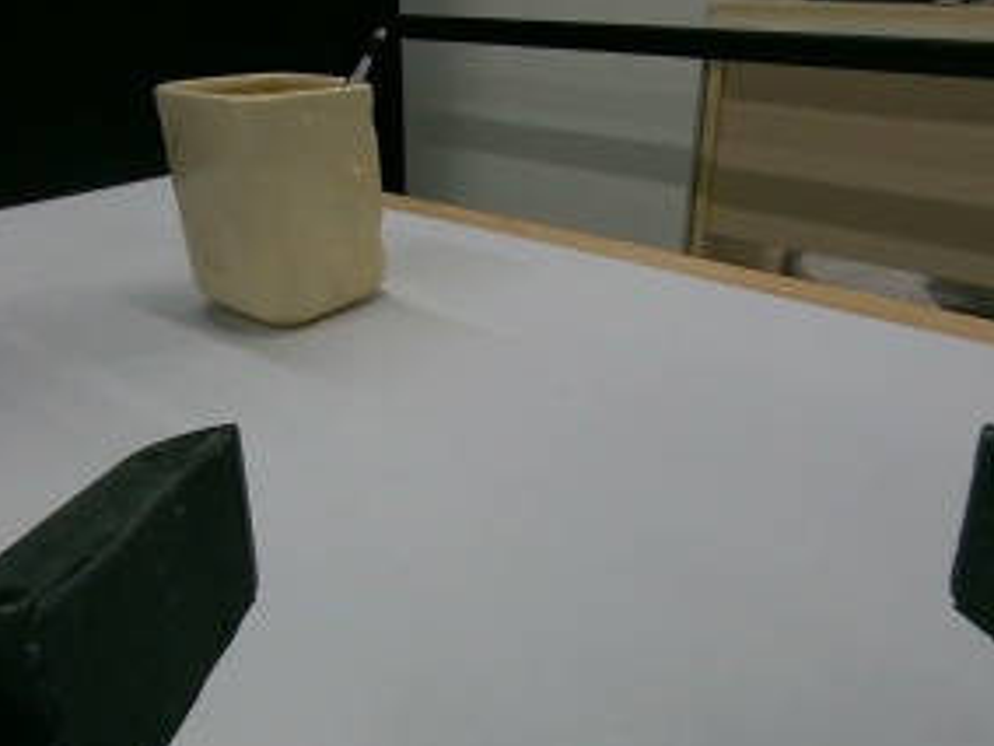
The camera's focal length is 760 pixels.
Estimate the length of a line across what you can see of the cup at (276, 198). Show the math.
Real size ≈ 9.7 cm
Edge pixels: (180, 208), (379, 189)
Apparent size = √((379 - 180)² + (208 - 189)²) = 200 px
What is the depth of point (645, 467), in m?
0.278
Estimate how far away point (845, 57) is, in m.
1.008
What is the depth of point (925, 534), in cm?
24.6
